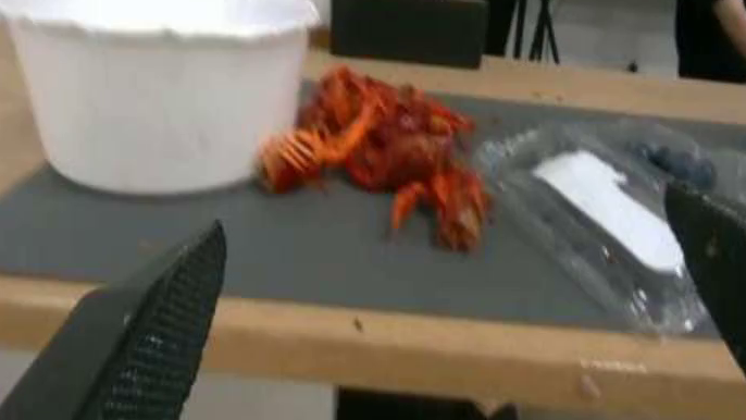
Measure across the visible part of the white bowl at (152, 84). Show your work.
True span: about 18.3 cm
Edge pixels: (25, 84), (299, 84)
Apparent span = 299 - 25 = 274 px
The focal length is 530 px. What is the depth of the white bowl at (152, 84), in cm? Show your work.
Depth = focal length * true span / apparent span = 530 * 18.3 / 274 = 35.4 cm
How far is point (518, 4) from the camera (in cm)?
222.7
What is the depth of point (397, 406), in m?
1.265
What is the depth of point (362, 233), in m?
0.351
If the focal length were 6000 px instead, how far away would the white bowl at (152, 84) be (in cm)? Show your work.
Depth = focal length * true span / apparent span = 6000 * 18.3 / 274 = 400.7 cm
